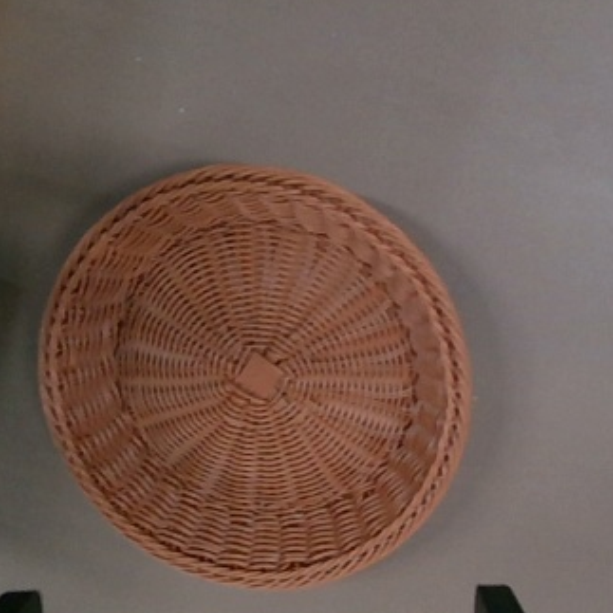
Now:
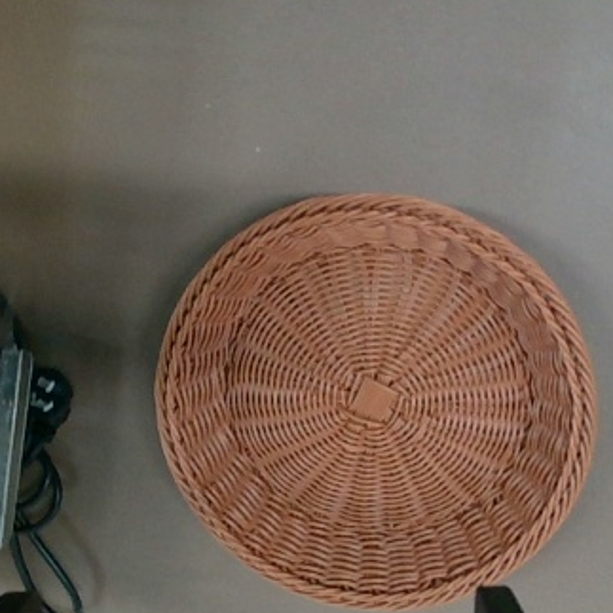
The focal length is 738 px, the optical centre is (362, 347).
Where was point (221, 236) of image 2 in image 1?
[133, 190]
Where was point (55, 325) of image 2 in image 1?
out of view
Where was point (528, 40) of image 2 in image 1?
[457, 47]
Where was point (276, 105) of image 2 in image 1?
[205, 69]
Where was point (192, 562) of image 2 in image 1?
[61, 514]
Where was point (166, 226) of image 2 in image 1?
[80, 172]
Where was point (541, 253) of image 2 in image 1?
[443, 257]
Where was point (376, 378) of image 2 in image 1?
[265, 355]
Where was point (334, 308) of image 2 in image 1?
[234, 279]
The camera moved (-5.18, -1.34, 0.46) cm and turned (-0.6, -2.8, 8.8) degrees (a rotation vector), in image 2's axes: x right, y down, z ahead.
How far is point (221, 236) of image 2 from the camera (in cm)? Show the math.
Match in image 1: (133, 190)
Lens distortion: small
With the camera's turn undone = (133, 190) rotated by (0.6, 2.8, -8.8) degrees = (150, 218)
Shift in x = 150 - 221 = -71 px
Pixels from centre = 150 - 362 = -212 px
Depth = (focal length · move right - pixels from centre · move ahead) / shift = (738 · (-5.18) - (-212) · 0.46) / (-71) = (-3822.84 - (-97.52)) / (-71) = -3725.32 / (-71) = 52.5 cm
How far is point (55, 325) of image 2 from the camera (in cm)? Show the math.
Match in image 1: out of view, so can't triangulate
Estimated depth ≈ 55.2 cm
